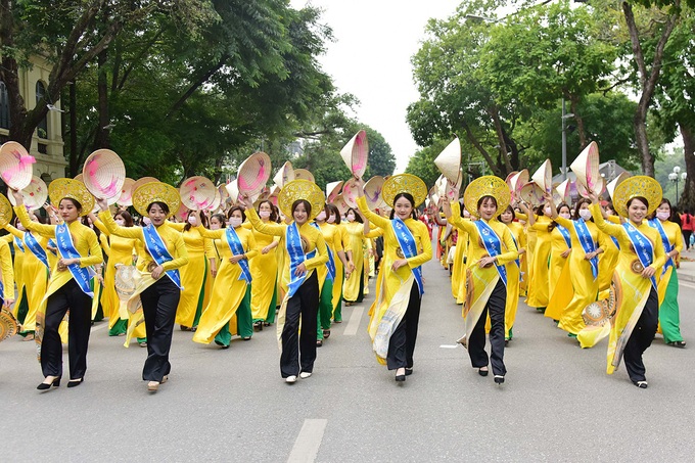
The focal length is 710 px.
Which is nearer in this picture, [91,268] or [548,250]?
[91,268]

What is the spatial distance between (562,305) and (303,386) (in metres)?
4.43

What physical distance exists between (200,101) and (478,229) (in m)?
19.8

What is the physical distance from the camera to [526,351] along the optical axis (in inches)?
296

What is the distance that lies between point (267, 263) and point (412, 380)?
345cm

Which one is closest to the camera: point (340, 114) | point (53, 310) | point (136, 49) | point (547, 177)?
point (53, 310)

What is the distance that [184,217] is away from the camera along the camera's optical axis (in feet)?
34.1

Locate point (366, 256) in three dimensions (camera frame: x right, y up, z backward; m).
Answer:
(0.36, -0.47, -13.48)

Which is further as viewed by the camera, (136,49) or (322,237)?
(136,49)

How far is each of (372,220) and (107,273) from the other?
188 inches

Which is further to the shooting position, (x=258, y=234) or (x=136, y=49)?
(x=136, y=49)

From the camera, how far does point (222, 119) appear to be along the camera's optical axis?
23.9 m

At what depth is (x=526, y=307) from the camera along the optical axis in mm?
11180

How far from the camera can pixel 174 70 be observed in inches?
828

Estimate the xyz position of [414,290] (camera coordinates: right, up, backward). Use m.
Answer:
(0.59, -0.52, -6.22)

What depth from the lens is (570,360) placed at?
6.98 meters

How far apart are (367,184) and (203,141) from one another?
14377mm

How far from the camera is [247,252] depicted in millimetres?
8141

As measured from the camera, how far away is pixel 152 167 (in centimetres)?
2889

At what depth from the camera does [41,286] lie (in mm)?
8445

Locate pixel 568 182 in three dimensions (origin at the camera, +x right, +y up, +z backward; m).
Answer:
(2.99, 0.66, -9.59)

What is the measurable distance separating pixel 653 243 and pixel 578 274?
90.7 inches

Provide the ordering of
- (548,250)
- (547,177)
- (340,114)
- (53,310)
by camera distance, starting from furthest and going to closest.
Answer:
(340,114) → (548,250) → (547,177) → (53,310)
